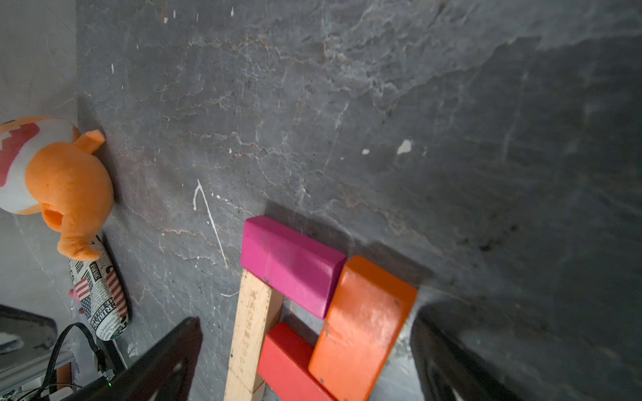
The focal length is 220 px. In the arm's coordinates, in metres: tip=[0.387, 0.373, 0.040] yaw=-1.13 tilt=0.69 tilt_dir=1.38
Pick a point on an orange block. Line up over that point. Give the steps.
Orange block: pixel (361, 326)
Where the gripper would land: (324, 315)
Error right in the picture ≈ 0.018 m
Error up in the picture ≈ 0.001 m
Picture right, in the arm's axes = (cos(yaw), sin(yaw)) = (cos(-1.13), sin(-1.13)) = (0.427, -0.904)
Picture up, in the arm's axes = (-sin(yaw), cos(yaw)) = (0.904, 0.427)
Move = error right × picture right + error up × picture up = 0.018 × (0.427, -0.904) + 0.001 × (0.904, 0.427) = (0.009, -0.016) m
Target = tip + move = (0.387, 0.373) + (0.009, -0.016) = (0.396, 0.357) m
Length of the move = √(0.009² + (-0.016)²) = 0.018 m
Lined up to begin with (within 0.02 m)? 0.018 < 0.02, so yes
